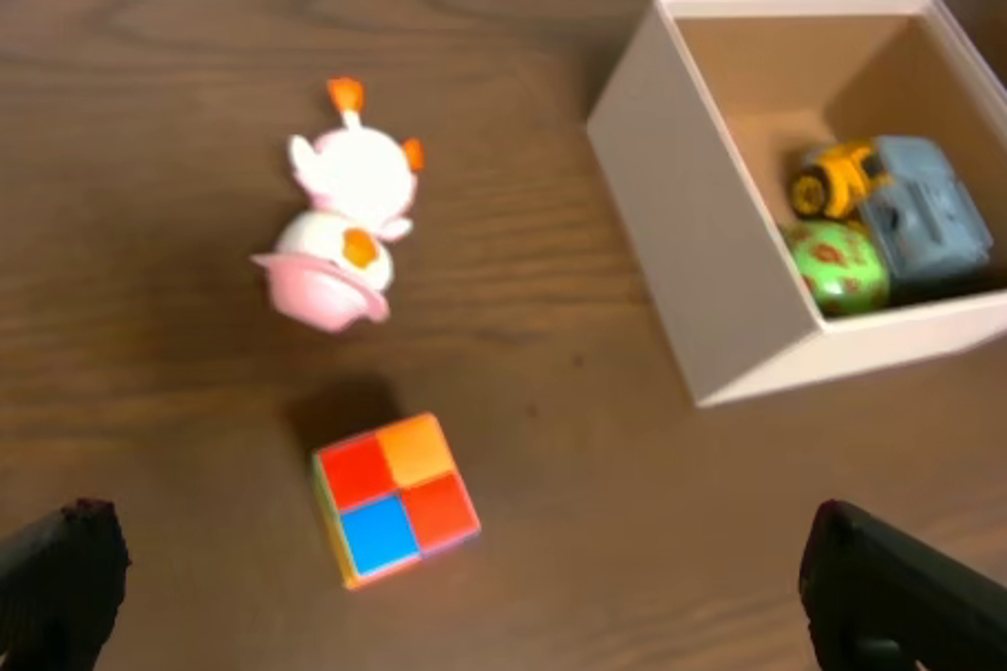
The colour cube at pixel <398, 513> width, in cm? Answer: 5.3 centimeters
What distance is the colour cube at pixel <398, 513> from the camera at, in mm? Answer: 270 millimeters
